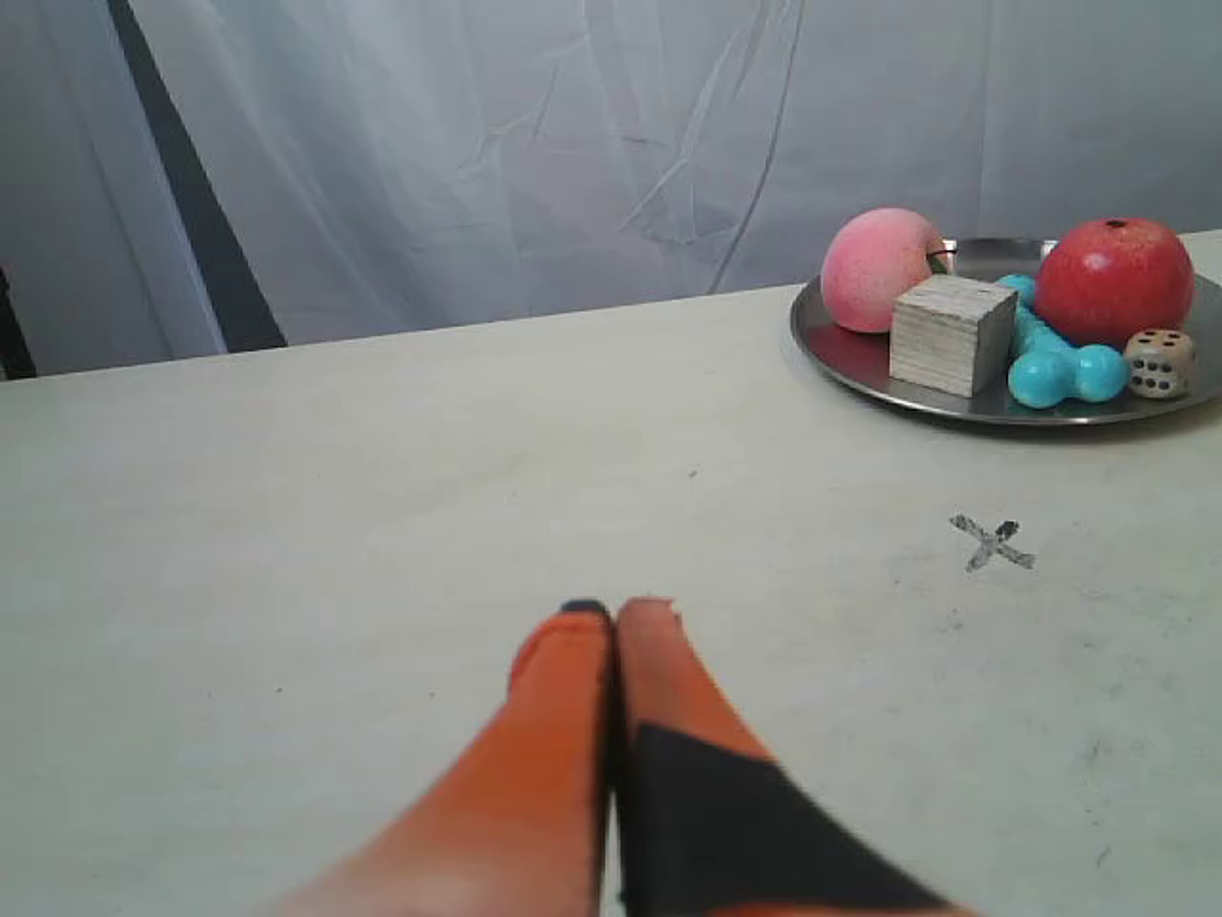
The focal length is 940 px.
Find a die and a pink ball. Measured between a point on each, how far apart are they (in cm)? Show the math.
Die: at (1159, 354), depth ≈ 46.7 cm
Pink ball: at (875, 262), depth ≈ 55.9 cm
Difference across the image ≈ 12.8 cm
Depth difference = 55.9 − 46.7 = 9.2 cm
Total distance = √(difference across the image² + depth difference²) = √(12.8² + 9.2²) = 15.8 cm
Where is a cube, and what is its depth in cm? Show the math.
Pixel: (951, 329)
Edges: (893, 322), (1009, 346)
Apparent span = √((1009 − 893)² + (346 − 322)²) = 118 px
True span ≈ 6.1 cm
Depth = focal length × true span / apparent span = 940 × 6.1 / 118 = 48.6 cm
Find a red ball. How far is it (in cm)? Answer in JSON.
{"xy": [1114, 281], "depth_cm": 49.4}
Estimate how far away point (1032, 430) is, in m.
0.48
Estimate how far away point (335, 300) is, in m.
0.83
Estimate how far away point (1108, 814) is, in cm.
29.0
